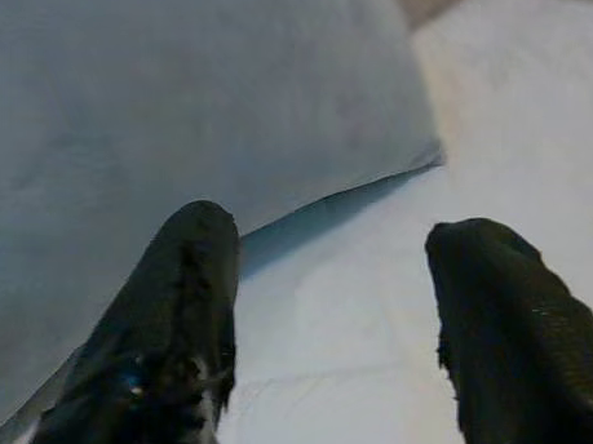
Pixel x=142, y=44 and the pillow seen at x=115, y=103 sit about 32 mm from each other.
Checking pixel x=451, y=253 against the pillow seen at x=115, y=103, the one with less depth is pixel x=451, y=253.
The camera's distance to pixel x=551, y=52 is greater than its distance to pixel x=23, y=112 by 430 mm.
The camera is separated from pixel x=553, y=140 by 463 mm.
